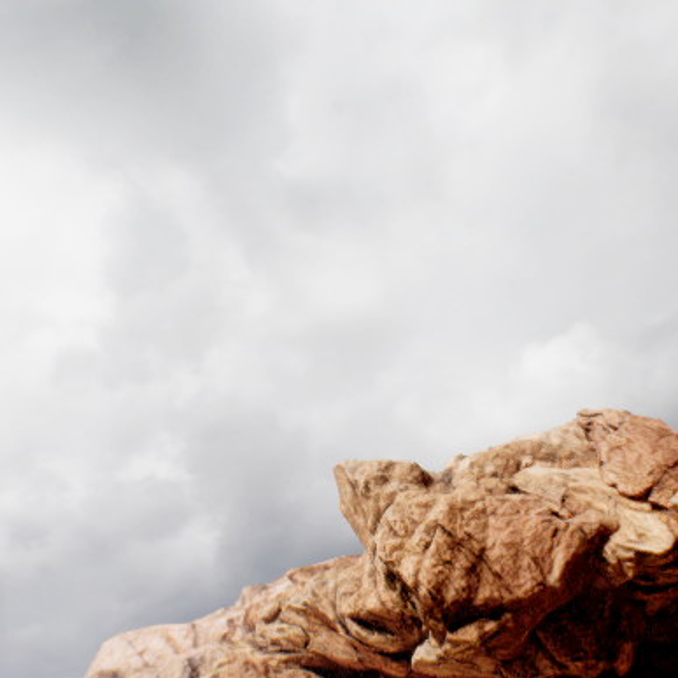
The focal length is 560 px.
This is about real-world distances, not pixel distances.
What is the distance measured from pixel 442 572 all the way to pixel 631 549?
70.2ft

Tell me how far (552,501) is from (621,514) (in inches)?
318

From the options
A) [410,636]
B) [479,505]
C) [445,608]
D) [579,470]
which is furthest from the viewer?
[410,636]

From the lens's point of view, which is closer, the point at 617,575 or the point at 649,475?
the point at 617,575

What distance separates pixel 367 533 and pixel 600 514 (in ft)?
99.4

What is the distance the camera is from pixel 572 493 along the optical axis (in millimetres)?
63853

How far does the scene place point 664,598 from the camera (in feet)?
206

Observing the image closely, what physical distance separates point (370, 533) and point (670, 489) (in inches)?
1411

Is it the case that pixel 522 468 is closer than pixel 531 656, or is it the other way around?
pixel 531 656

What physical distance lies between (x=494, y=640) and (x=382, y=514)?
63.5 feet

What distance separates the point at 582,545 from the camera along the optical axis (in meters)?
55.8

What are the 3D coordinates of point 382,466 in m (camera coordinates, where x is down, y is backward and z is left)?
(16.91, -71.93, -6.17)

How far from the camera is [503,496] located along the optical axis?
60.8 m

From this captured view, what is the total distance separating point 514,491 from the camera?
6590 centimetres

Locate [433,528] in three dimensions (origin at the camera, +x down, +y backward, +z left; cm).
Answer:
(2117, -6019, -1087)

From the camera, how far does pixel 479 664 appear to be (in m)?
66.3

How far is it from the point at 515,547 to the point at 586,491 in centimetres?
1423

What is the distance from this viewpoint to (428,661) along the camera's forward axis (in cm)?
7307

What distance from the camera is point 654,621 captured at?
68.4 m

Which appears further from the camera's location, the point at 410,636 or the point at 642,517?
the point at 410,636

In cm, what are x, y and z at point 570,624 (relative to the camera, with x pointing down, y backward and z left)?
(3232, -5903, -2643)

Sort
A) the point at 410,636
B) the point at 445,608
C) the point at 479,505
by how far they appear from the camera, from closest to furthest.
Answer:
the point at 445,608
the point at 479,505
the point at 410,636

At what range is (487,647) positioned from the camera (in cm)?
5777
